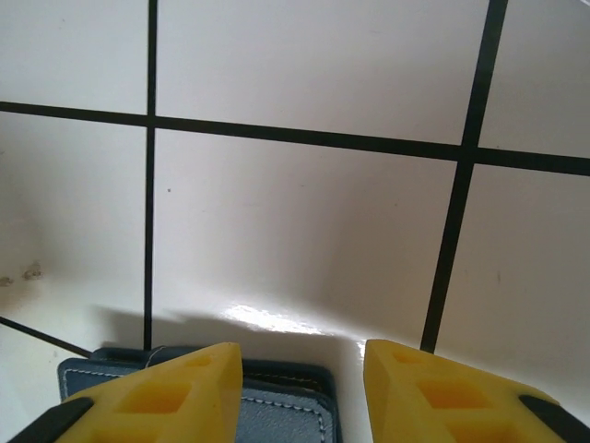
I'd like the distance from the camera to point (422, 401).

Maybe 62mm.

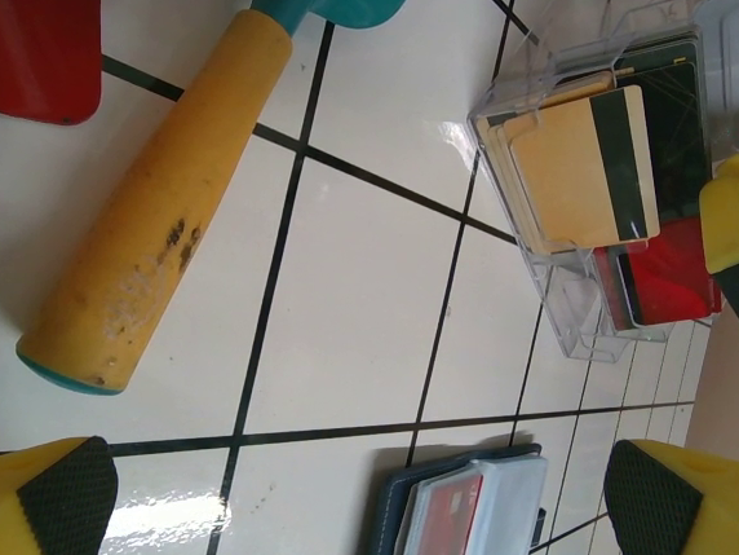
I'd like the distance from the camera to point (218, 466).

Maybe 166mm.

